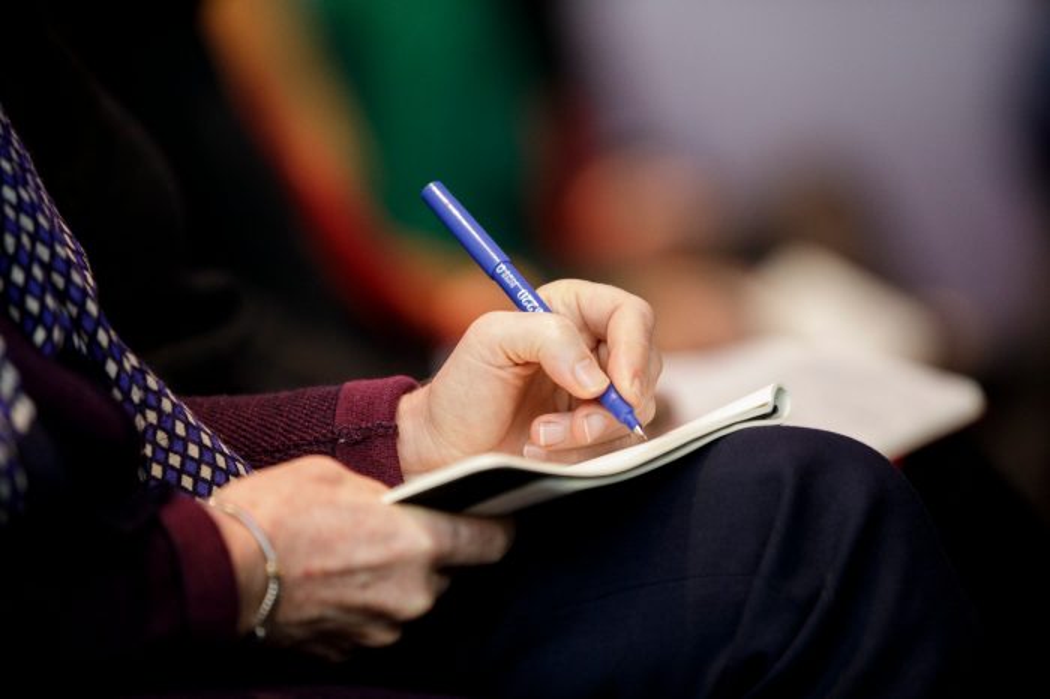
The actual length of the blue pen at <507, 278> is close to 163 mm.
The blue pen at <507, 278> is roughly 11 mm across.
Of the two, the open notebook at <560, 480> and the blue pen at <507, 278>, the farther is the blue pen.
